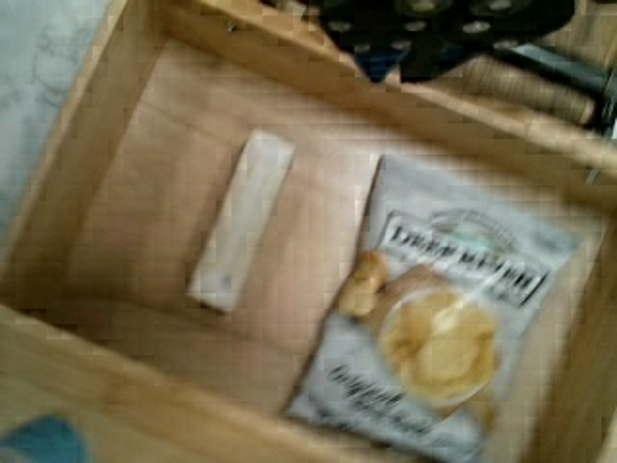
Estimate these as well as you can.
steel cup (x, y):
Steel cup not visible
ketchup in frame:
Nope
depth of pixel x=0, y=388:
11.7 inches
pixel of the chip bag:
x=440, y=319
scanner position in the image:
Scanner not visible
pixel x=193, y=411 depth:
11.7 inches
